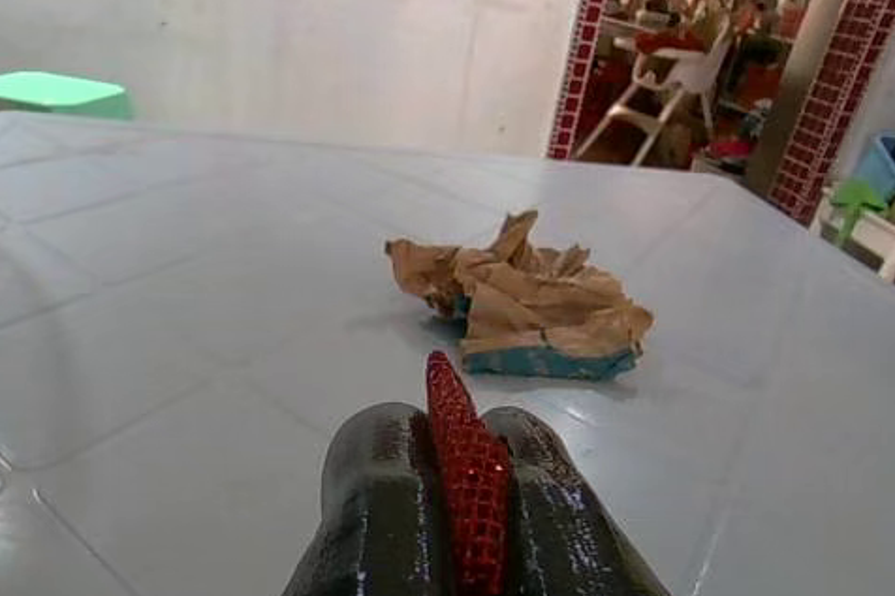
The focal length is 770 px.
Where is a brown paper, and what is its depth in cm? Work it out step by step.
Position in the image: (534, 298)
Opposite edges: (396, 279), (622, 286)
Span in pixels = √((622 - 396)² + (286 - 279)²) = 226 px
Actual span ≈ 13.2 cm
Depth = focal length · actual span / span in pixels = 770 · 13.2 / 226 = 45.0 cm
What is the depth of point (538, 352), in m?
0.39
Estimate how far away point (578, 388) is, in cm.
39.5
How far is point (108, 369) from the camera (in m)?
0.35
